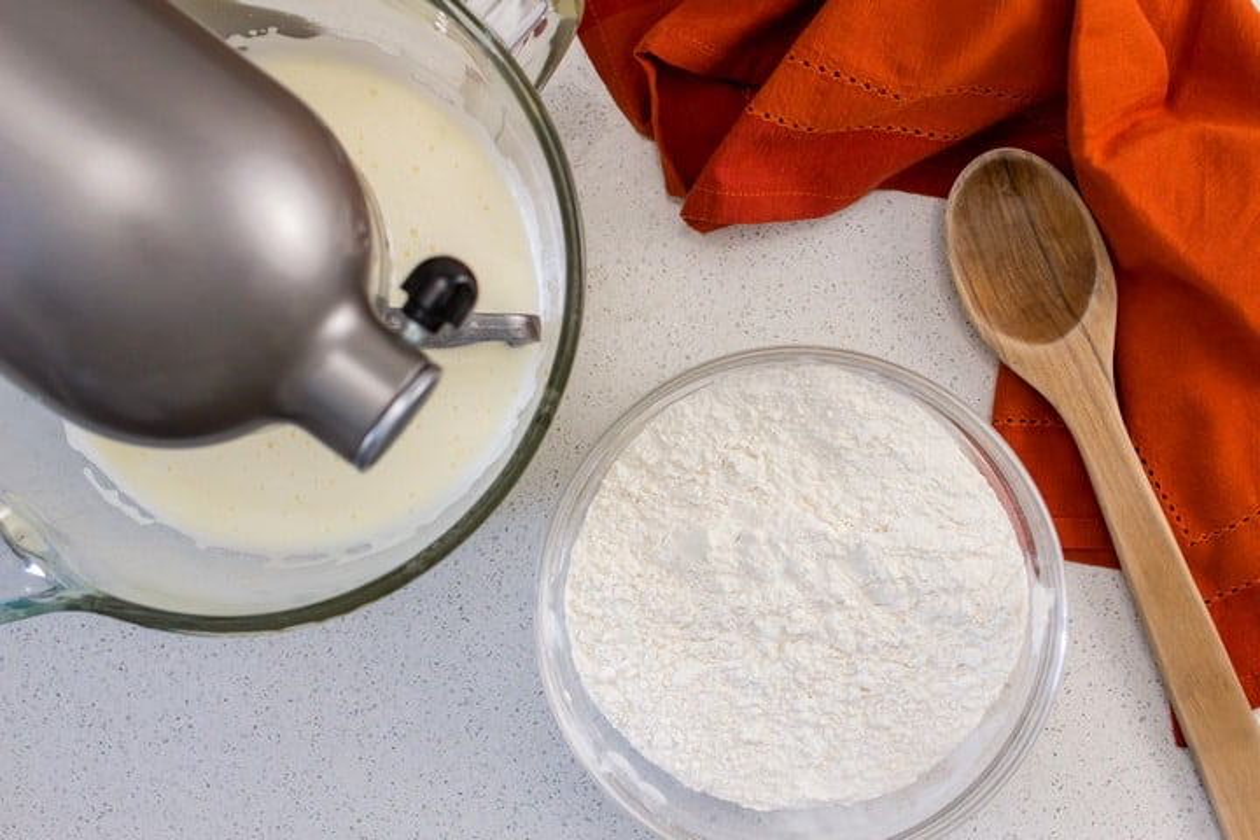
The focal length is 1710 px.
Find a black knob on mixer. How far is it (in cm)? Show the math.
Pixel: (440, 293)
Endpoints: (408, 317), (469, 270)
Span in the image = sqrt((469 - 408)^2 + (317 - 270)^2) = 77 px
Physical span: about 2.4 cm
Distance = focal length * physical span / span in the image = 1710 * 2.4 / 77 = 53.3 cm
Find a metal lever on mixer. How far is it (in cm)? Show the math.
Pixel: (454, 310)
Endpoints: (387, 308), (539, 336)
Span in the image = sqrt((539 - 387)^2 + (336 - 308)^2) = 155 px
Physical span: about 4.8 cm
Distance = focal length * physical span / span in the image = 1710 * 4.8 / 155 = 53.0 cm
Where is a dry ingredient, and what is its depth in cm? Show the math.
Pixel: (797, 590)
Endpoints: (566, 590), (1028, 590)
Span in the image = 1028 - 566 = 462 px
Physical span: about 18.3 cm
Distance = focal length * physical span / span in the image = 1710 * 18.3 / 462 = 67.7 cm
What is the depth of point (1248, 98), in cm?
70.5
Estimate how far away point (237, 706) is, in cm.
72.6
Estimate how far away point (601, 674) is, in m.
0.687
